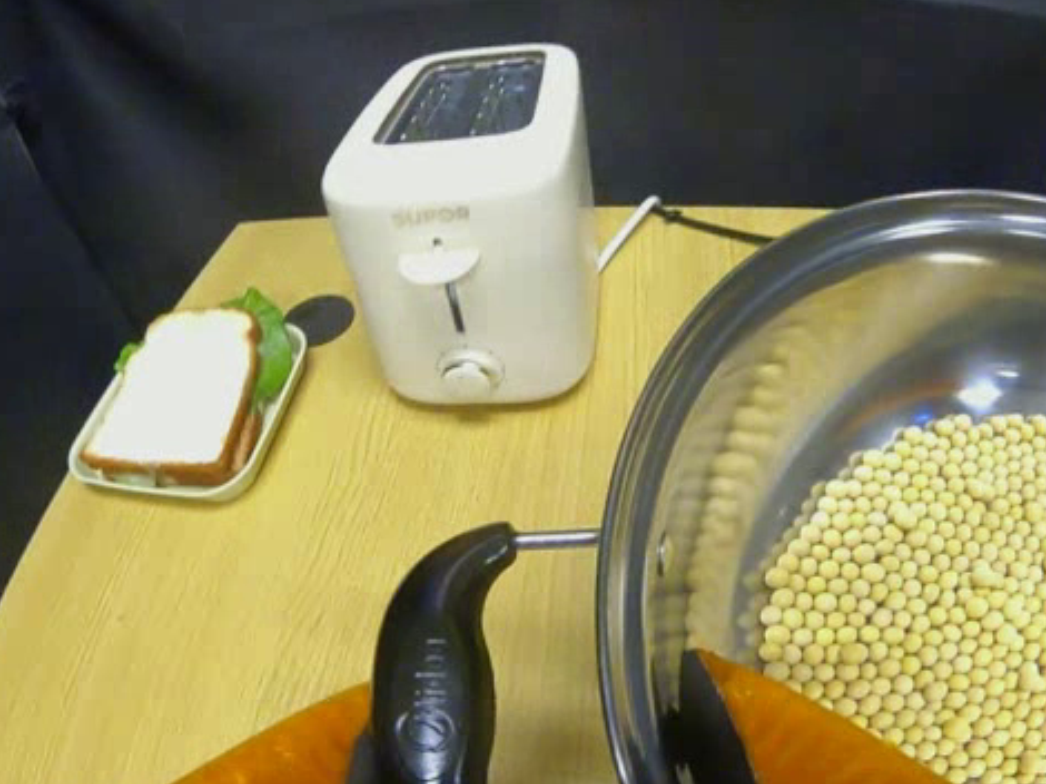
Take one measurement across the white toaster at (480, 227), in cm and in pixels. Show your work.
Real span ≈ 11.5 cm
Edge pixels: (341, 245), (590, 213)
Span in the image = √((590 − 341)² + (245 − 213)²) = 251 px
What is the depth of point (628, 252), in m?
0.495
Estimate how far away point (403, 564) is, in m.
0.317
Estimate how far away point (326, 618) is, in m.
0.297
